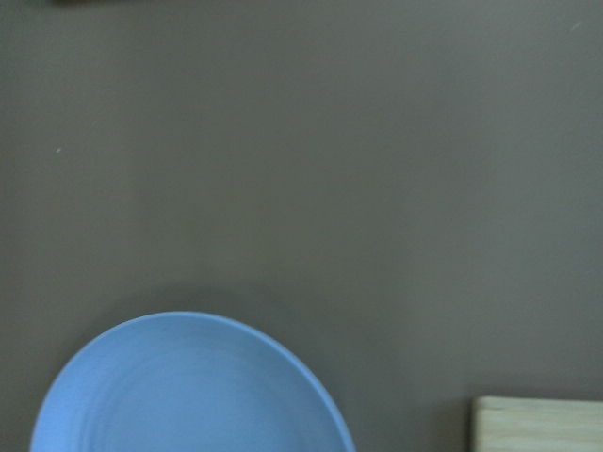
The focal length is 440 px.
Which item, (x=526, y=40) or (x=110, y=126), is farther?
(x=110, y=126)

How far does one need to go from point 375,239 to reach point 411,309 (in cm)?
5.1

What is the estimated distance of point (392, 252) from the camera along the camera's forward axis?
0.292 metres

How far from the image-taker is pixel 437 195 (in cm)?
28.7

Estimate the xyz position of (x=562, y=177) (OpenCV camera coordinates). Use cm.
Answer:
(16.4, -3.0, 27.5)

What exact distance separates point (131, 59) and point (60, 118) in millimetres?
72

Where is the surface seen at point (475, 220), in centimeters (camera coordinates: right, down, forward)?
(11.2, -0.2, 28.3)

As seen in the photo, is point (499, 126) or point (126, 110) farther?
point (126, 110)

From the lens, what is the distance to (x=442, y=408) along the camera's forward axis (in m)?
0.284

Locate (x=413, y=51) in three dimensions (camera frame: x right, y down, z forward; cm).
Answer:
(7.4, -11.6, 29.1)

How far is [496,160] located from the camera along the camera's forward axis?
11.09 inches

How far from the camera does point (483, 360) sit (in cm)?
28.2

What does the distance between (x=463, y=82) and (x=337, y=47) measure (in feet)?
0.285

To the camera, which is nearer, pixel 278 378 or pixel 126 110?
pixel 278 378

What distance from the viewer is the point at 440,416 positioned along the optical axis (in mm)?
284

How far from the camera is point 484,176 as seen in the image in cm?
28.3

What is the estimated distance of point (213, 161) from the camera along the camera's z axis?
313mm

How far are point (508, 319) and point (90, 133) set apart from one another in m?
0.324

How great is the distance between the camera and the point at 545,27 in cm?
27.7

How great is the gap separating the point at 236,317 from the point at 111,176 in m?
0.141
